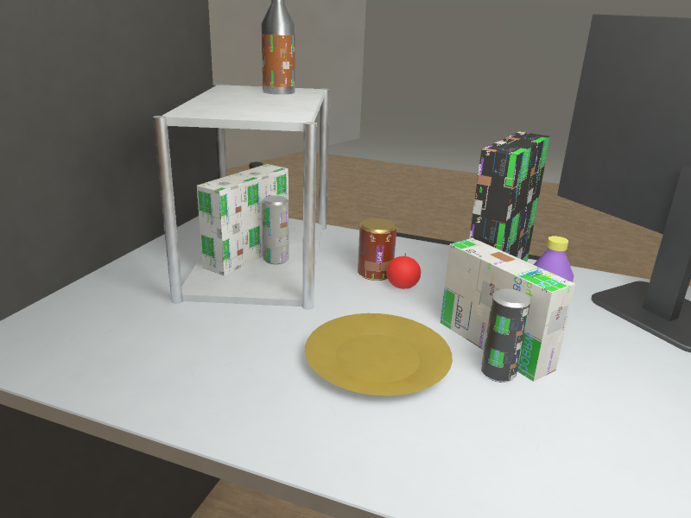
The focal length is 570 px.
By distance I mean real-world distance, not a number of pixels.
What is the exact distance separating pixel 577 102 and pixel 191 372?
896 millimetres

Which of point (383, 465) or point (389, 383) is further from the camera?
point (389, 383)

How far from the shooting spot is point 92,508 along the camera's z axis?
49.80 inches

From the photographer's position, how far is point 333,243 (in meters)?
1.316

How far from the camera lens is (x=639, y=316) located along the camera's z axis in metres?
1.031

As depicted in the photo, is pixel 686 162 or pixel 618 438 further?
pixel 686 162

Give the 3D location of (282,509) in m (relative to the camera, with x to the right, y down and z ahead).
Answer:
(-0.193, 0.764, 1.732)

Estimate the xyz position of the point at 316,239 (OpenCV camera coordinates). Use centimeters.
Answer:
(-6.6, -4.4, 130.0)

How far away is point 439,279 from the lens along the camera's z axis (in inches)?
45.85

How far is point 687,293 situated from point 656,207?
0.777 feet

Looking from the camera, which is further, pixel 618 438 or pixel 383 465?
pixel 618 438

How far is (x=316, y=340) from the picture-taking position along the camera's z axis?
0.909 m

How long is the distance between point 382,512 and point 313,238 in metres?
0.481

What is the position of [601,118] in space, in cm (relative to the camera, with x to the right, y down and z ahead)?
(49.5, -27.1, 109.9)

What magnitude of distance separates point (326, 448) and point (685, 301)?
792mm

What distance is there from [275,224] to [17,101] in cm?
47.9

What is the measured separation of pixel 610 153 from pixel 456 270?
1.394ft

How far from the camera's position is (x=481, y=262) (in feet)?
2.919

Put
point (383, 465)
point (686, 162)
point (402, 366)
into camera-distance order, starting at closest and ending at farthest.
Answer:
point (383, 465) < point (402, 366) < point (686, 162)

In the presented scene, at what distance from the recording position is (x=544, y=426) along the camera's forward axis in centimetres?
76.3

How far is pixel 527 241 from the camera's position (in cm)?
108.6

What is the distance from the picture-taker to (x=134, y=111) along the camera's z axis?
1.167 m

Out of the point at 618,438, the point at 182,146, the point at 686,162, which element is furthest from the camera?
the point at 182,146
